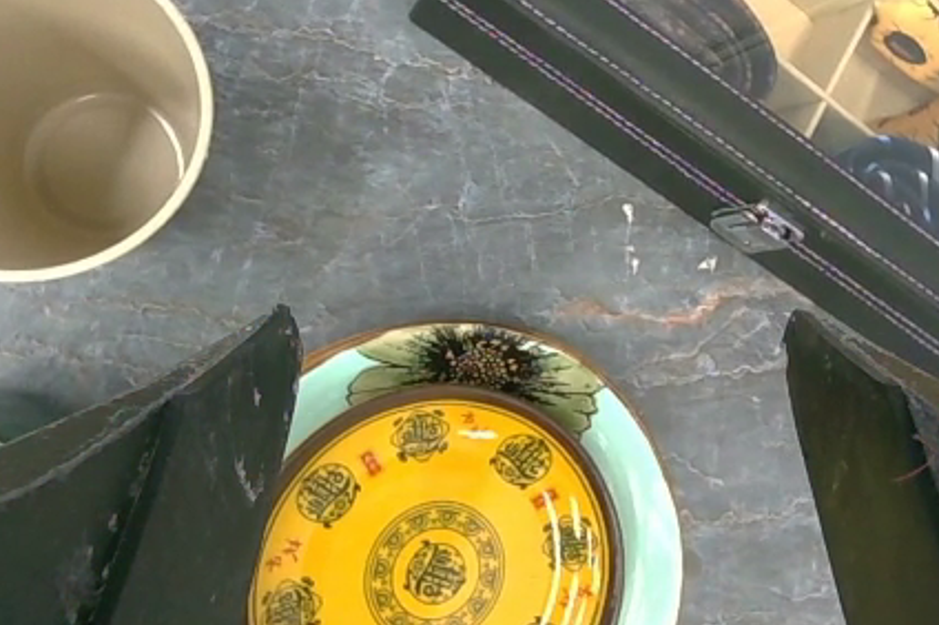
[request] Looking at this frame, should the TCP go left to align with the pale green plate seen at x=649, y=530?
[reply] Nope
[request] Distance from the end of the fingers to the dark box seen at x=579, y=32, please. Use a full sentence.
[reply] The Euclidean distance from the gripper fingertips to the dark box seen at x=579, y=32 is 18.7 cm.
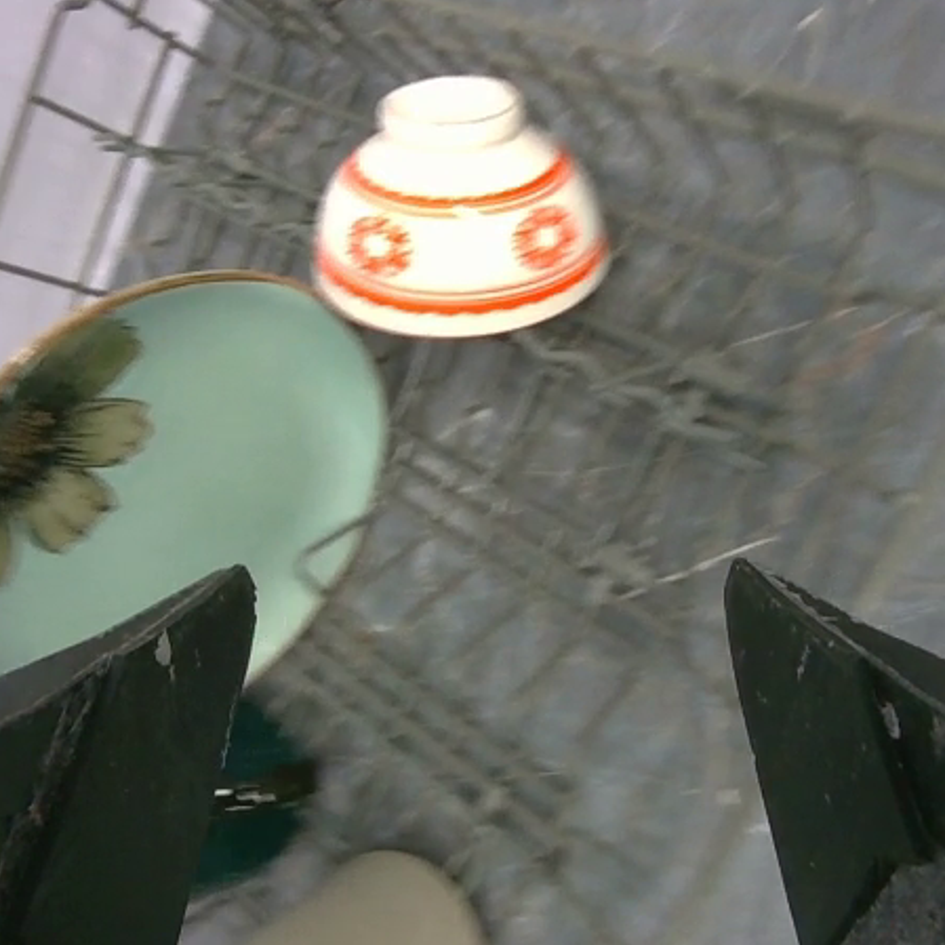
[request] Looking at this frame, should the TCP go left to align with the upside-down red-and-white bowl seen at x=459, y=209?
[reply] Yep
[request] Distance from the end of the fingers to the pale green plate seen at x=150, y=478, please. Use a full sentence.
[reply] The Euclidean distance from the gripper fingertips to the pale green plate is 19.6 cm.
